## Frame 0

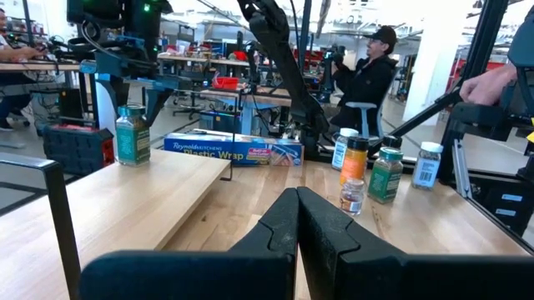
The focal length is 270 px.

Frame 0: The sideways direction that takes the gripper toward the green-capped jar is left.
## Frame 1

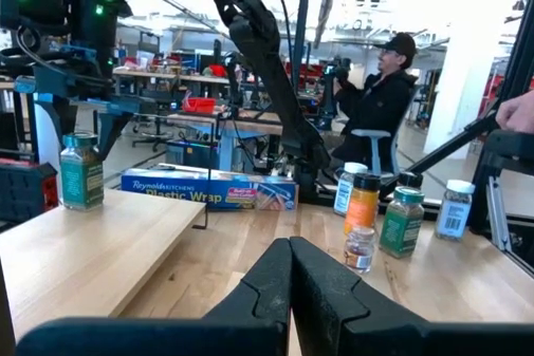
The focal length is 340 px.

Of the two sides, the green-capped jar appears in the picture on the left.
